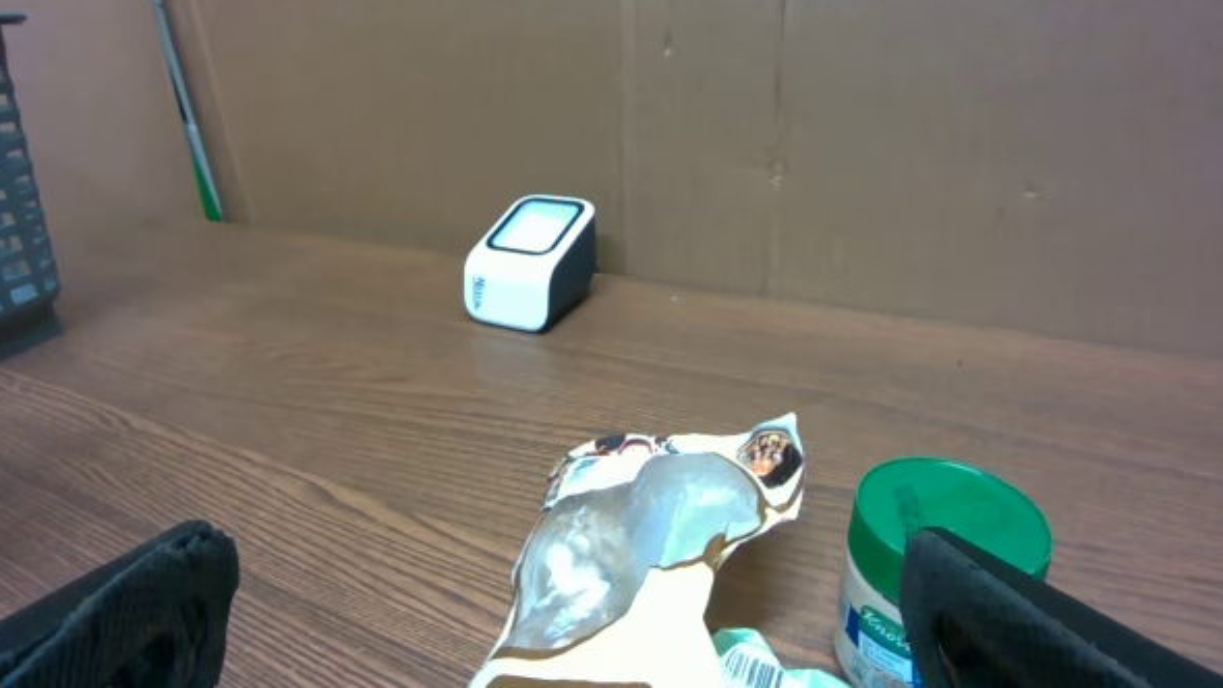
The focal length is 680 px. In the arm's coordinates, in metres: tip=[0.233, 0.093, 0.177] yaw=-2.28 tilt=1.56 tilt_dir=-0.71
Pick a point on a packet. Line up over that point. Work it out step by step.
Packet: pixel (662, 500)
Where the gripper would land: below the picture
Offset right in the picture ≈ 0.029 m
Offset up in the picture ≈ 0.162 m
Picture right, in the arm's axes = (cos(yaw), sin(yaw)) = (cos(-2.28), sin(-2.28)) = (-0.651, -0.759)
Picture up, in the arm's axes = (-sin(yaw), cos(yaw)) = (0.759, -0.651)
Move = offset right × picture right + offset up × picture up = 0.029 × (-0.651, -0.759) + 0.162 × (0.759, -0.651) = (0.104, -0.127) m
Goal = tip + move = (0.233, 0.093) + (0.104, -0.127) = (0.337, -0.034) m
Distance to move = √(0.104² + (-0.127)²) = 0.164 m
Lined up before the move (within 0.02 m)? 0.164 ≥ 0.02, so no
